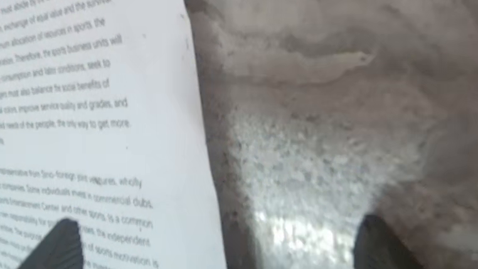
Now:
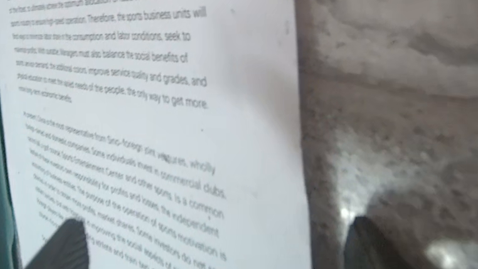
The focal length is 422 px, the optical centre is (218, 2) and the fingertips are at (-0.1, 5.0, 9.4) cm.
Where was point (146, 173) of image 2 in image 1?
[80, 200]
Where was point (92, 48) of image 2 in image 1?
[21, 87]
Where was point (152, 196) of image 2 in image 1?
[87, 221]
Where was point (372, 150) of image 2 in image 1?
[263, 138]
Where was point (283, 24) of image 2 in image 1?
[184, 41]
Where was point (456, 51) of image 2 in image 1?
[312, 46]
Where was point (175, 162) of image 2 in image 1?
[106, 183]
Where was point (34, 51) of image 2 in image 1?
out of view
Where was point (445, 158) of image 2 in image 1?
[315, 134]
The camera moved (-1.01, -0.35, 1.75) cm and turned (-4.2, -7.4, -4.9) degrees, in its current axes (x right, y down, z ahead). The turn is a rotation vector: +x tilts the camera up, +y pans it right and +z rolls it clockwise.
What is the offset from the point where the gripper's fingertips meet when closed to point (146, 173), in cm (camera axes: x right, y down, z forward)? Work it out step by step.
In image 1: (80, 200)
Lens distortion: small, but non-square pixels can throw off triangulation
Depth: about 15.1 cm
Right of the camera: about -2.6 cm
Down from the camera: about 5.8 cm
From the fingertips = (right, down, depth) - fingertips = (-2.6, 5.8, 15.1) - (-0.1, 5.0, 9.4) = (-2.5, 0.8, 5.7) cm
Between the fingers? no
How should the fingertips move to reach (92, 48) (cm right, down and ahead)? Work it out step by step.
In image 1: (21, 87)
Lens distortion: small
Corrected for the turn = (21, 87) rotated by (4.2, 7.4, 4.9) degrees = (81, 38)
Parallax in x = 81 - 92 = -11 px
Pixels from centre = 81 - 218 = -137 px
Depth = (focal length * move right - pixels from centre * move ahead) / parallax = (422 * (-1.01) - (-137) * 1.75) / (-11) = (-426.22 - (-239.75)) / (-11) = -186.47 / (-11) = 17.0 cm
Right of the camera: about -5.0 cm
Down from the camera: about 1.7 cm
From the fingertips = (right, down, depth) - fingertips = (-5.0, 1.7, 17.0) - (-0.1, 5.0, 9.4) = (-4.9, -3.3, 7.6) cm
Between the fingers? no
